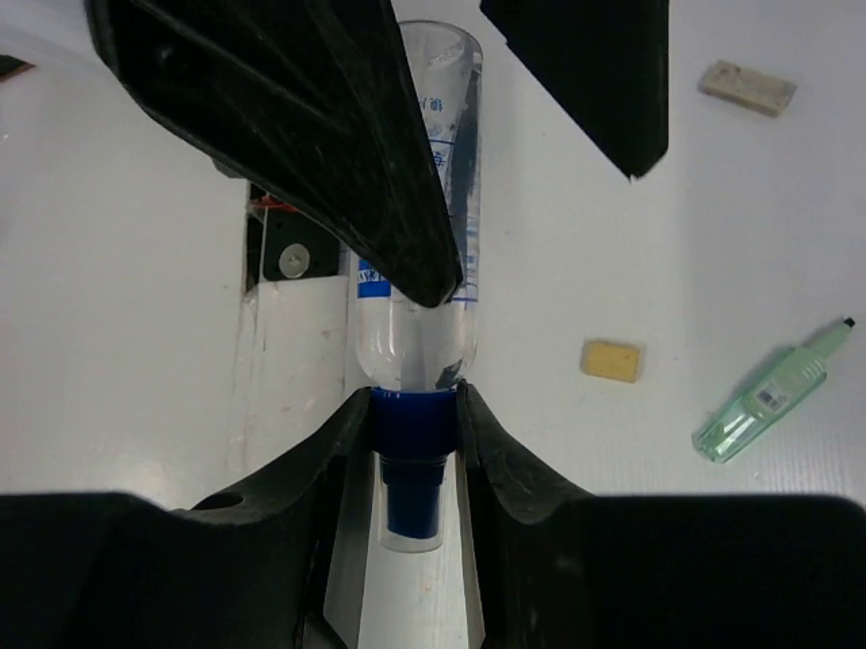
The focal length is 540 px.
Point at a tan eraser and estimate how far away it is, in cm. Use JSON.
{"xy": [605, 358], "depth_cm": 35.2}
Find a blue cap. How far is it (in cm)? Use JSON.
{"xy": [413, 422], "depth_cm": 13.1}
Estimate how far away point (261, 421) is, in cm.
43.8
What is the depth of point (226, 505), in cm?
7.0
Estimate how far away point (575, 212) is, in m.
0.386
